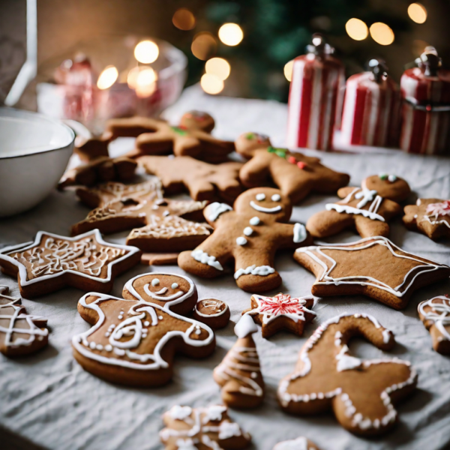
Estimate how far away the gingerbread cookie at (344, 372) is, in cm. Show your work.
Opposite edges: (360, 313), (301, 413)
True span ≈ 6.6 cm
Span in pixels = √((360 − 301)² + (413 − 313)²) = 116 px
Focal length ≈ 720 px
Distance from the camera = focal length × true span / span in pixels = 720 × 6.6 / 116 = 41.0 cm
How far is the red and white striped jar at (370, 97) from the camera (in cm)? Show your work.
Opposite edges: (373, 58), (372, 145)
True span ≈ 8.6 cm
Span in pixels = √((373 − 372)² + (145 − 58)²) = 87 px
Distance from the camera = focal length × true span / span in pixels = 720 × 8.6 / 87 = 71.2 cm
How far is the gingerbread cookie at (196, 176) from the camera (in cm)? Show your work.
Opposite edges: (138, 162), (238, 174)
True span ≈ 9.0 cm
Span in pixels = √((238 − 138)² + (174 − 162)²) = 101 px
Distance from the camera = focal length × true span / span in pixels = 720 × 9.0 / 101 = 64.2 cm
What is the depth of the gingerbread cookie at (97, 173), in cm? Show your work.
Opposite edges: (62, 178), (137, 165)
True span ≈ 6.8 cm
Span in pixels = √((137 − 62)² + (178 − 165)²) = 76 px
Distance from the camera = focal length × true span / span in pixels = 720 × 6.8 / 76 = 64.4 cm
